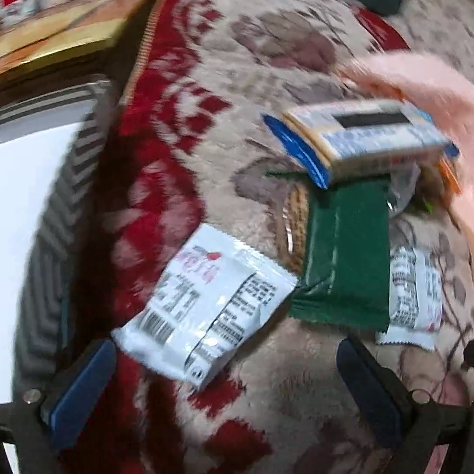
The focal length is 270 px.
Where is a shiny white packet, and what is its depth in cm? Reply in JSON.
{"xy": [205, 311], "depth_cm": 12.1}
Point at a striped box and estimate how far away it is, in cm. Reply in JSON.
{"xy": [56, 207], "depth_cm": 11.2}
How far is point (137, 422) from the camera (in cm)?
11.8
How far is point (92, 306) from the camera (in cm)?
14.0
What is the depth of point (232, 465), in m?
0.11
